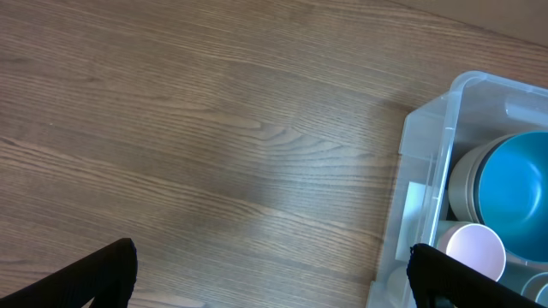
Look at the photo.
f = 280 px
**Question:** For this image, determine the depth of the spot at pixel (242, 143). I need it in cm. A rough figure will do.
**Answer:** 43

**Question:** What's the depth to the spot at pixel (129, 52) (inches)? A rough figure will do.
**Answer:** 17

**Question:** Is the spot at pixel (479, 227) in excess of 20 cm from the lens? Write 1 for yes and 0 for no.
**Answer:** 1

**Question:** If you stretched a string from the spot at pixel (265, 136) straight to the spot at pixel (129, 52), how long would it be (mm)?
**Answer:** 247

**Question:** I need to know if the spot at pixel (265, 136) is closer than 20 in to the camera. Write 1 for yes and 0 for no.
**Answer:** 1

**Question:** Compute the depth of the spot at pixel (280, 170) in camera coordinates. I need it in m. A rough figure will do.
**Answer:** 0.43

